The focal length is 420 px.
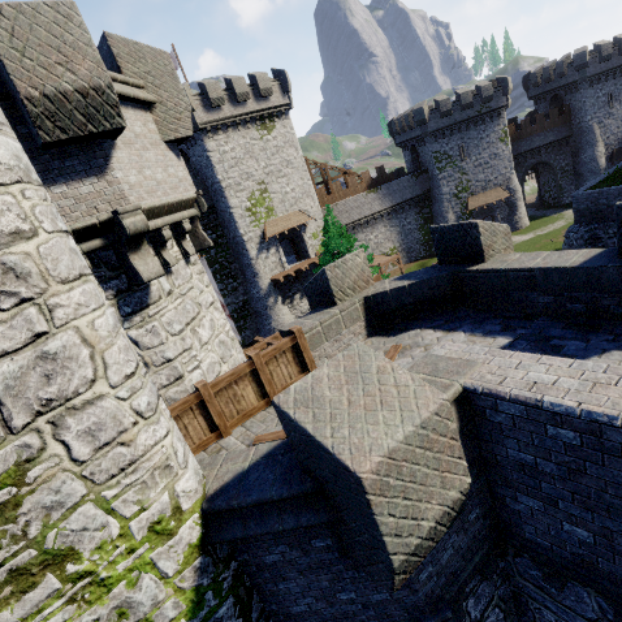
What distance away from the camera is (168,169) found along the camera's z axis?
10.00 meters

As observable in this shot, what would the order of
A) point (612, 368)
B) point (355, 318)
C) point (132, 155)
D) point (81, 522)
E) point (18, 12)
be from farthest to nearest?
point (355, 318) > point (132, 155) > point (18, 12) > point (612, 368) > point (81, 522)

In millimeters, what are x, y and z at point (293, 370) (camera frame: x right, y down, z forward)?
(-353, 1307, 9072)

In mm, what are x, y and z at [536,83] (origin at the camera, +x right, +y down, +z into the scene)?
(29990, -29903, 54624)

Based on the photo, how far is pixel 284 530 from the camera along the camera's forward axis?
4.58 metres

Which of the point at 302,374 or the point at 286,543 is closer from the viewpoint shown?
the point at 286,543

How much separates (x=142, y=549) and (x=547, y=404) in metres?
4.57

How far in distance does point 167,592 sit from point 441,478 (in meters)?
3.23

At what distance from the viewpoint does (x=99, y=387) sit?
410 cm

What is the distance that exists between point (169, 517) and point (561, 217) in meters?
57.3

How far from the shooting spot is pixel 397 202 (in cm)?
5007

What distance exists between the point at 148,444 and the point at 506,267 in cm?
745

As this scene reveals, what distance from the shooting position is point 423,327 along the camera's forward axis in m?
9.75

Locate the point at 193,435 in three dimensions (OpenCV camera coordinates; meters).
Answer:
(-2.19, 2.35, 7.90)

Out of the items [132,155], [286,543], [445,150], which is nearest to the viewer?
[286,543]

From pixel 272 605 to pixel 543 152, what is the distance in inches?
2435

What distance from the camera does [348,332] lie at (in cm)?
991

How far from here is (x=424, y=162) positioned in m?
51.1

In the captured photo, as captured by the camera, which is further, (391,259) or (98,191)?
(391,259)

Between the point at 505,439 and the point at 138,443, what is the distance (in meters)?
4.27

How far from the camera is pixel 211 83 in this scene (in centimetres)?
3648

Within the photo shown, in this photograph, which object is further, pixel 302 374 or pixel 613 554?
pixel 302 374

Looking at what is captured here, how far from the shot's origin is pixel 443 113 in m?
46.7
